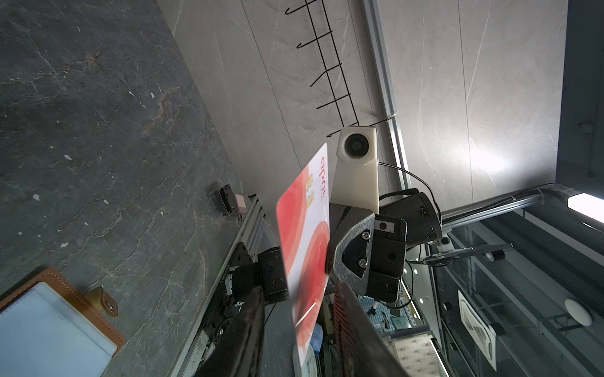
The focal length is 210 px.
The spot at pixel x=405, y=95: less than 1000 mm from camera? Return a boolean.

true

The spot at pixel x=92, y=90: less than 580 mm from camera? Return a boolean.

true

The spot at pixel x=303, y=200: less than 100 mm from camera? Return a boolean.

true

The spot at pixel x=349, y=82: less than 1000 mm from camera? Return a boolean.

true

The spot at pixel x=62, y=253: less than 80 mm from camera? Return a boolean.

false

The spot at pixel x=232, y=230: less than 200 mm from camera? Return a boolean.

false

